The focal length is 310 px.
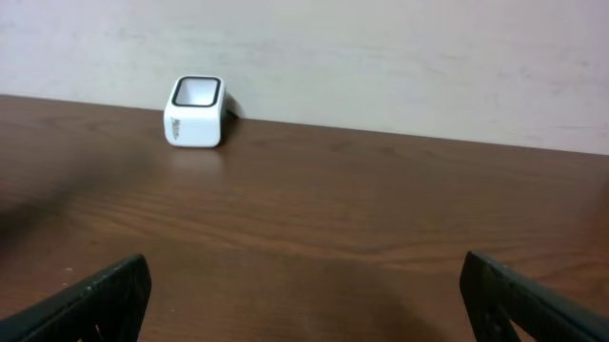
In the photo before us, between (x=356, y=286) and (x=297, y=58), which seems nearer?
(x=356, y=286)

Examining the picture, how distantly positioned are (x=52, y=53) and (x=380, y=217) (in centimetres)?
68.8

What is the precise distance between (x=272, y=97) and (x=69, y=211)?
0.366 meters

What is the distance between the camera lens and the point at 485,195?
42.5 cm

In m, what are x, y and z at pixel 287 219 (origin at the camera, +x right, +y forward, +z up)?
(-0.016, 0.361, -0.059)

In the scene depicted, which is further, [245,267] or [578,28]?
[578,28]

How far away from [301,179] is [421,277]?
203 mm

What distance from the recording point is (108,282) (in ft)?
0.250

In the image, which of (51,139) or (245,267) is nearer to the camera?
(245,267)

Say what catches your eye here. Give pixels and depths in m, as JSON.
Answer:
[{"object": "pale wall", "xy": [381, 57], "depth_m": 0.525}, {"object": "white barcode scanner", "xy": [197, 113], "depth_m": 0.472}]

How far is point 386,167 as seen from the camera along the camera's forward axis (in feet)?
1.559

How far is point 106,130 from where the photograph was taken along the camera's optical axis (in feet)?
1.742

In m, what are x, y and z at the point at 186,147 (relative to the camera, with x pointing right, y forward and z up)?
(-0.184, 0.494, 0.035)

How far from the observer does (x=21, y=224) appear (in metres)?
0.330

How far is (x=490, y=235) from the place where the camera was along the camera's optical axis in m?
0.356

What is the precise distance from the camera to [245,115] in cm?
61.1

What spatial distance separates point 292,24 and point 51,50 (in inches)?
18.91

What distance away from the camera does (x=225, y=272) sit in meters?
0.292
